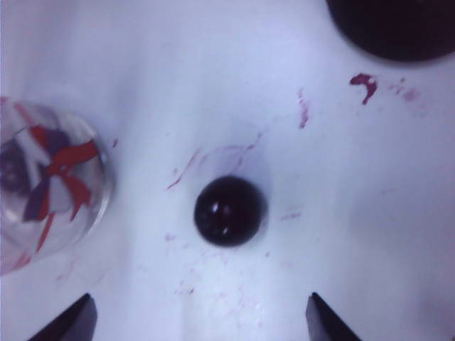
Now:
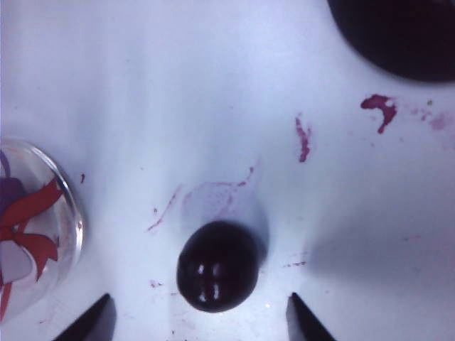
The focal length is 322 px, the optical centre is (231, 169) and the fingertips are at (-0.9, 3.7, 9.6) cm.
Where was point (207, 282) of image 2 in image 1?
[219, 219]
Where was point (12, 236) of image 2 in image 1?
[60, 174]
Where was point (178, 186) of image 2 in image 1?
[196, 150]
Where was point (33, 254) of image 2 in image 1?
[72, 194]
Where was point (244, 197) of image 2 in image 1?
[253, 158]
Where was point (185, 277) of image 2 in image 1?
[202, 214]
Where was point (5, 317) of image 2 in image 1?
[40, 249]
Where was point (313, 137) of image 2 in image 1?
[311, 108]
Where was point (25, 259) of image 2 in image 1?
[67, 196]
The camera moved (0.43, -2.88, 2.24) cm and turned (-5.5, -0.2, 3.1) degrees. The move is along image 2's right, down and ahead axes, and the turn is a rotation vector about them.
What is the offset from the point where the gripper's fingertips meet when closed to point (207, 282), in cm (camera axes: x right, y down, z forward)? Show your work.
Same point in image 1: (219, 219)
Lens distortion: small
Corrected for the turn = (219, 219) rotated by (5.5, 0.2, -3.1) degrees = (222, 188)
Parallax in y = 188 - 282 = -94 px
Pixels from centre = 188 - 169 = 19 px
Depth = (focal length × move down - pixels from centre × move ahead) / parallax = (322 × (-2.88) - 19 × 2.24) / (-94) = (-927.36 - 42.56) / (-94) = -969.92 / (-94) = 10.3 cm
Right of the camera = (x - centre x) × depth / focal length = (207 - 231) × 10.3 / 322 = -0.8 cm
Down from the camera = (y - centre y) × depth / focal length = (282 - 169) × 10.3 / 322 = 3.6 cm
Offset = (right, down, depth) - fingertips = (-0.8, 3.6, 10.3) - (-0.9, 3.7, 9.6) = (0.1, -0.1, 0.7) cm
Would the fingertips close on that exact spot? maybe
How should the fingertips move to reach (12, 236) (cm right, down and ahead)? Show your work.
Same point in image 1: (60, 174)
Lens distortion: small
Corrected for the turn = (60, 174) rotated by (5.5, 0.2, -3.1) degrees = (61, 152)
Parallax in y = 152 - 236 = -84 px
Pixels from centre = 152 - 169 = -17 px
Depth = (focal length × move down - pixels from centre × move ahead) / parallax = (322 × (-2.88) - (-17) × 2.24) / (-84) = (-927.36 - (-38.08)) / (-84) = -889.28 / (-84) = 10.6 cm
Right of the camera = (x - centre x) × depth / focal length = (12 - 231) × 10.6 / 322 = -7.2 cm
Down from the camera = (y - centre y) × depth / focal length = (236 - 169) × 10.6 / 322 = 2.2 cm
Offset = (right, down, depth) - fingertips = (-7.2, 2.2, 10.6) - (-0.9, 3.7, 9.6) = (-6.3, -1.5, 1.0) cm
Would the fingertips close on that exact spot? no
